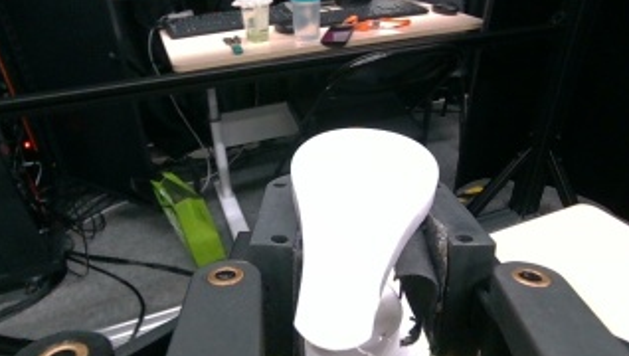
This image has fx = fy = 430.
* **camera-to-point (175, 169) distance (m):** 2.1
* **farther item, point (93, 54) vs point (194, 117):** point (194, 117)
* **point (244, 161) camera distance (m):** 2.2
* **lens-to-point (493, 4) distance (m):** 1.3
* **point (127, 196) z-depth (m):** 1.7
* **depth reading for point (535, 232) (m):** 0.7
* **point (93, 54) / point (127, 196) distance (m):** 0.5
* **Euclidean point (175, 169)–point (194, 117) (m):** 0.3
